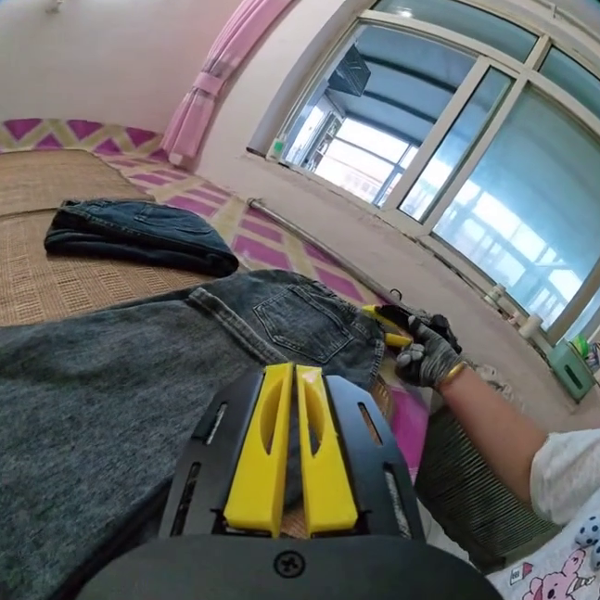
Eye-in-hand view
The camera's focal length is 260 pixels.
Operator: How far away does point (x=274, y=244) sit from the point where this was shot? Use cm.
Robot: About 90.8cm
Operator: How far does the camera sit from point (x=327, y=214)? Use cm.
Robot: About 119.2cm
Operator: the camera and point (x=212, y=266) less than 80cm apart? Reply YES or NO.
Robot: YES
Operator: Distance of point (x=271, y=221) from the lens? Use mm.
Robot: About 1188mm
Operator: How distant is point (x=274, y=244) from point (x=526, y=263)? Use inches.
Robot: About 43.4in
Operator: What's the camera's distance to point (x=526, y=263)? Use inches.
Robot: About 37.1in
